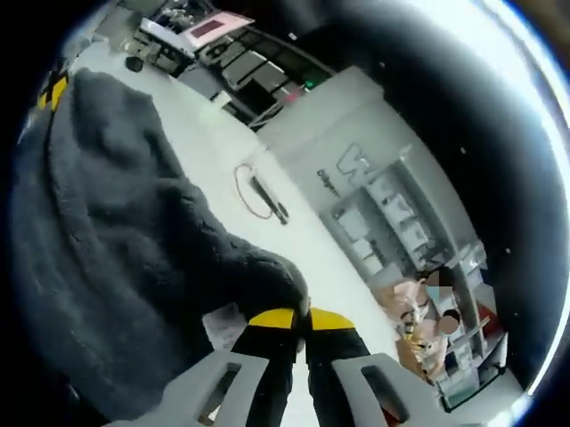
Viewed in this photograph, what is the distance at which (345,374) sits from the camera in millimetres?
47

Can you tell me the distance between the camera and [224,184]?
0.794ft

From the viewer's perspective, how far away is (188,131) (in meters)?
0.297

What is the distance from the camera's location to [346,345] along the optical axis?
0.214 ft

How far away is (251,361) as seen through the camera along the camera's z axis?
55 mm

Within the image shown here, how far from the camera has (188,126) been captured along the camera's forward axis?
30.9 centimetres

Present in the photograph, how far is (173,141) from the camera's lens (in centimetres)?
25.9

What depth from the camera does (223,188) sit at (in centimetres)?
23.7
